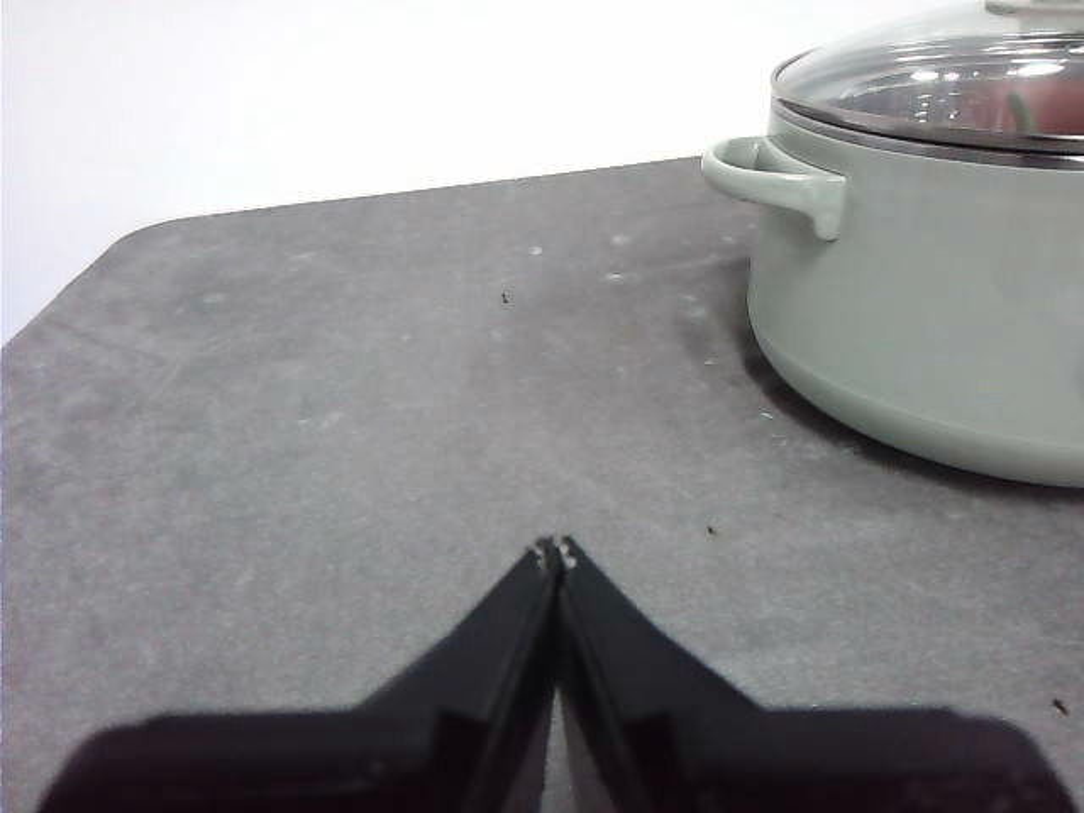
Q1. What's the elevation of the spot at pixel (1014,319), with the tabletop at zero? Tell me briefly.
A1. It's 8.2 centimetres up.

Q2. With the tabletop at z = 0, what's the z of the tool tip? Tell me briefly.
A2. I'd estimate 11.8 centimetres.

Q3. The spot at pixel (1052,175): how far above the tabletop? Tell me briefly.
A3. It's 13.0 centimetres up.

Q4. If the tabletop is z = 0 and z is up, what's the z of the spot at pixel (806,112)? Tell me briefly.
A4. Its height is 13.8 centimetres.

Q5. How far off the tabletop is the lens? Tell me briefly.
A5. It's 21.1 centimetres up.

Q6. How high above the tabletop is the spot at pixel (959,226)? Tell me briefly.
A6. It's 11.1 centimetres up.

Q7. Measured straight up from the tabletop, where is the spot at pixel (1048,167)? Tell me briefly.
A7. It's 13.3 centimetres up.

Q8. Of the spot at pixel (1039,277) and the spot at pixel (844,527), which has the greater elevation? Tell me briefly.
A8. The spot at pixel (1039,277) is higher.

